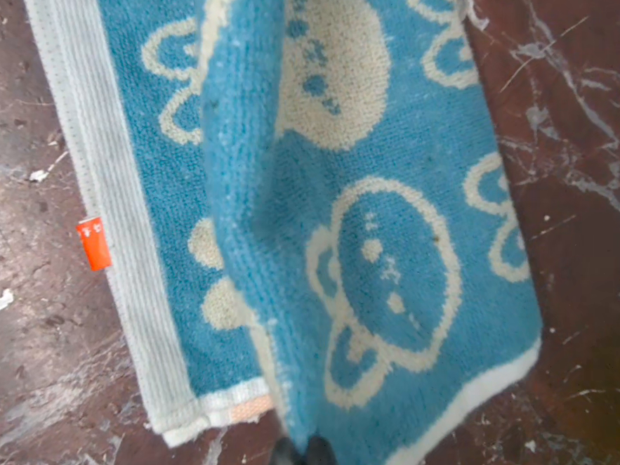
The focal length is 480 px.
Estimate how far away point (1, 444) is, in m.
0.160
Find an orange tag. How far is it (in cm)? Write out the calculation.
Position in the image: (90, 229)
Opposite edges: (87, 219), (103, 267)
Apparent span = sqrt((103 - 87)^2 + (267 - 219)^2) = 51 px
Real span: about 1.6 cm
Distance = focal length * real span / apparent span = 480 * 1.6 / 51 = 15.1 cm
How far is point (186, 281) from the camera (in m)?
0.155
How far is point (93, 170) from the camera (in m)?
0.155
